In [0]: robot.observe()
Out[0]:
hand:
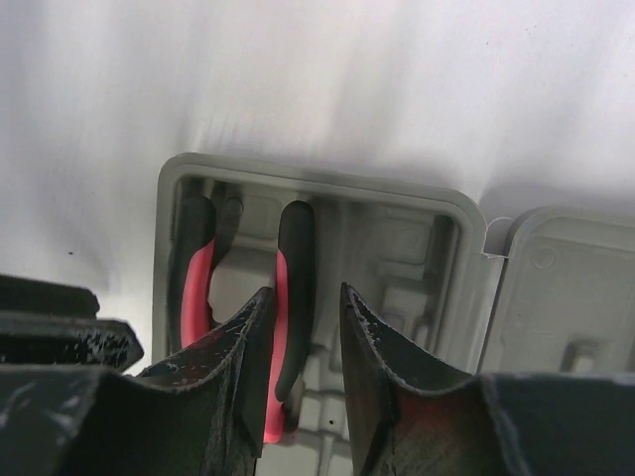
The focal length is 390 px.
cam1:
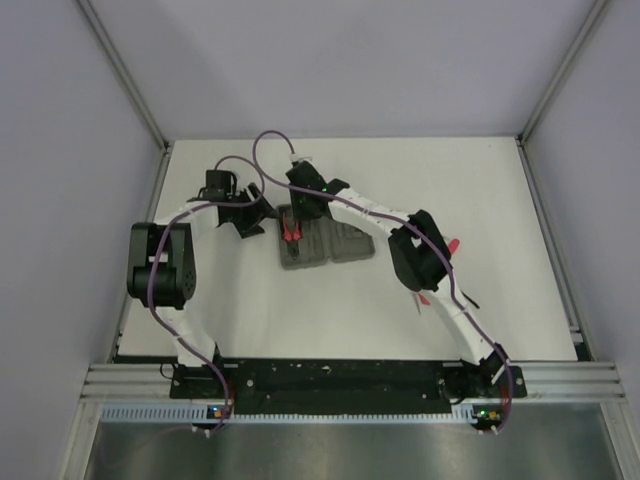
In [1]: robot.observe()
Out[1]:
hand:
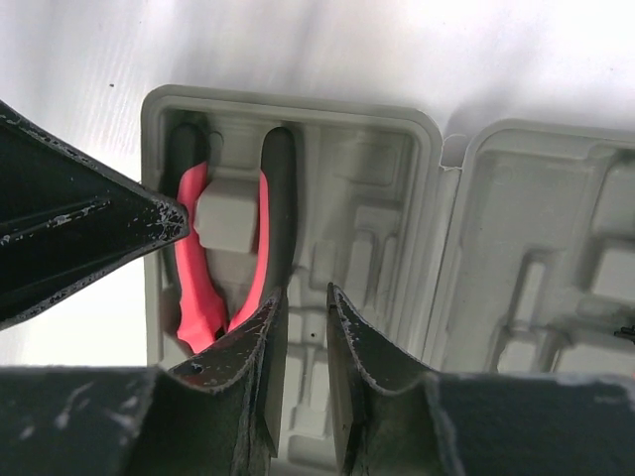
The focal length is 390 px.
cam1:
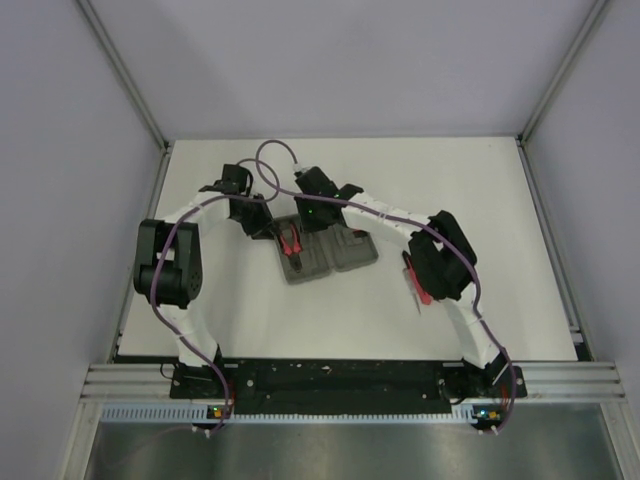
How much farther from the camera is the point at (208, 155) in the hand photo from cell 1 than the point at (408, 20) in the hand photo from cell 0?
0.039 m
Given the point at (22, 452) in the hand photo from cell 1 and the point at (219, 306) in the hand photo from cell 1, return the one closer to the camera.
the point at (22, 452) in the hand photo from cell 1
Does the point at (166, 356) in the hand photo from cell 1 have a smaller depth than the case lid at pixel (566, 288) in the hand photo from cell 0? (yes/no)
no
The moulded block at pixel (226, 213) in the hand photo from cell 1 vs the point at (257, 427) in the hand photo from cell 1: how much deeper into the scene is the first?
0.099 m
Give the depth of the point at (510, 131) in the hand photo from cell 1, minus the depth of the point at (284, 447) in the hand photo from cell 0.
-0.033 m
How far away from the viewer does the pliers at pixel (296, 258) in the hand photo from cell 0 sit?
0.144 m
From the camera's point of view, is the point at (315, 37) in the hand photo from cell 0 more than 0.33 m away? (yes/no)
no
